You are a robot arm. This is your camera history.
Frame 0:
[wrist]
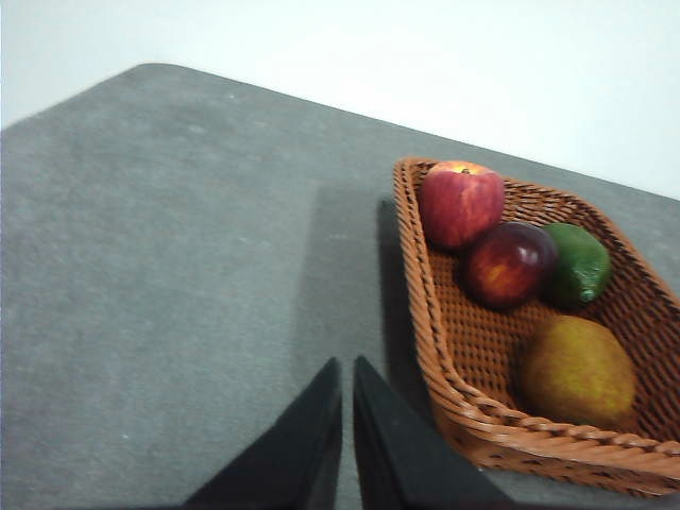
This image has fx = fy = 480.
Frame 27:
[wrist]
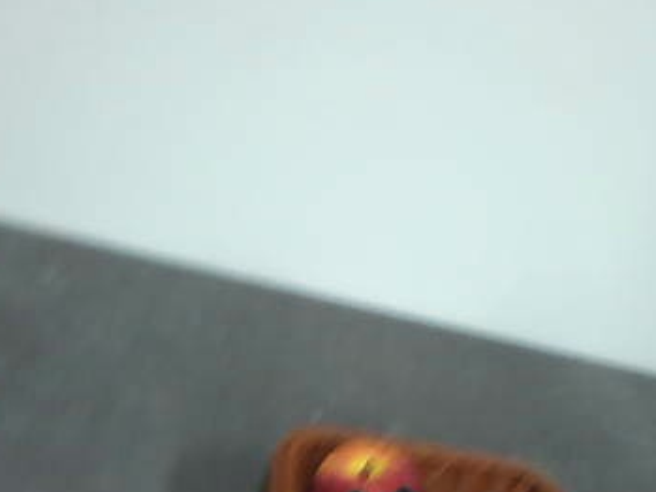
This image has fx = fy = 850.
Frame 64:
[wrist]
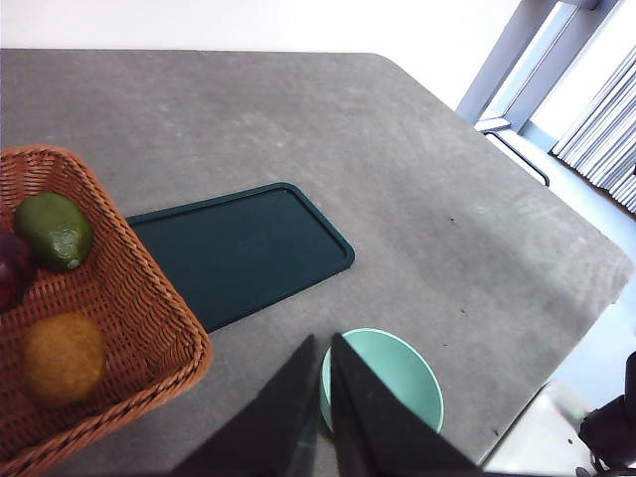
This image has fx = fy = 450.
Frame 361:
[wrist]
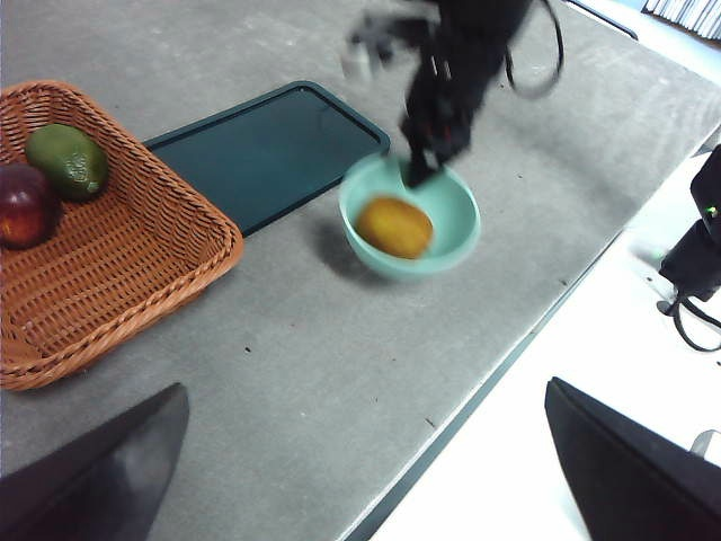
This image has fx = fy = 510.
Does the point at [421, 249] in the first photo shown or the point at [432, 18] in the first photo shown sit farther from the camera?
the point at [432, 18] in the first photo shown
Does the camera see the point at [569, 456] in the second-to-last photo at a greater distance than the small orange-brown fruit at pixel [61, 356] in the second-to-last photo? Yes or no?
yes
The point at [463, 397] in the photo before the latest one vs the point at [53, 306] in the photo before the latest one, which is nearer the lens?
the point at [53, 306] in the photo before the latest one
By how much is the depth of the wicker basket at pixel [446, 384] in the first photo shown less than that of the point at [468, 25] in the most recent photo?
17.2 centimeters
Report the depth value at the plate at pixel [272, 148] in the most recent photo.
about 57.4 centimeters
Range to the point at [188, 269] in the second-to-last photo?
about 48.2 centimeters
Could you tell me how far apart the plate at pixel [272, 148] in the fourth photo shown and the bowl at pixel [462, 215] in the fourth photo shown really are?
about 23.4 centimeters
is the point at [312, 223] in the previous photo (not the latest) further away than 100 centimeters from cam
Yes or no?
no
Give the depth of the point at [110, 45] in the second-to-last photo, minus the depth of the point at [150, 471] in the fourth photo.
62.4 centimeters
